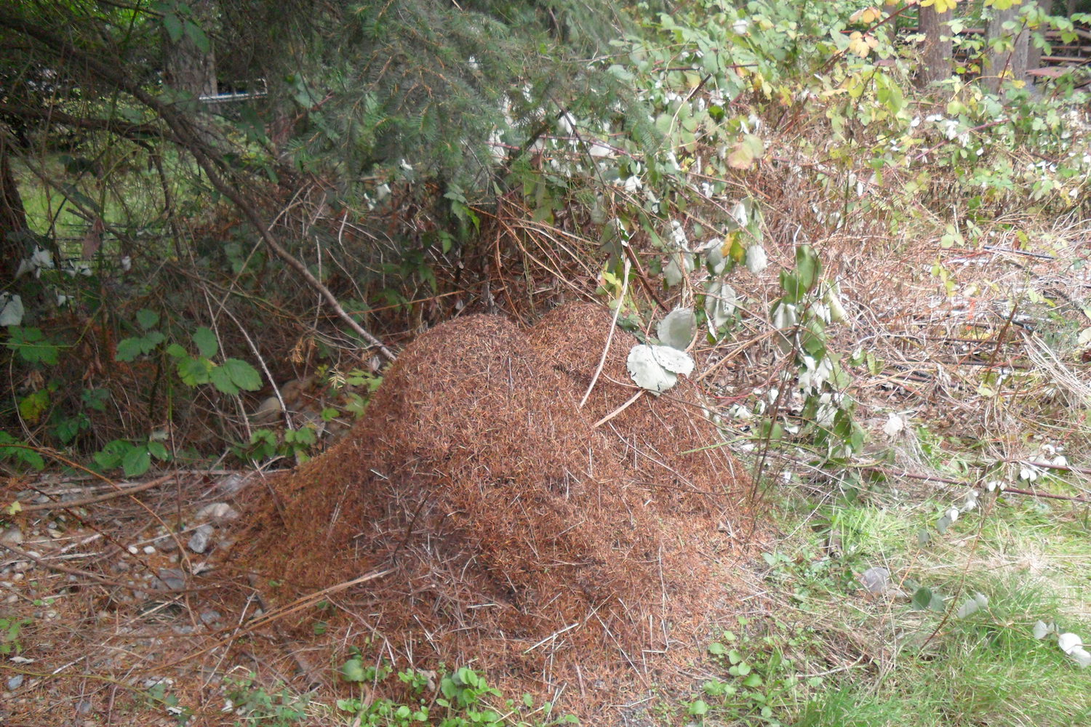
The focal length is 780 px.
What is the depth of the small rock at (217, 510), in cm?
304.9
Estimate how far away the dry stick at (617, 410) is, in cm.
291.8
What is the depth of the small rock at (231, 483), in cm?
321.5
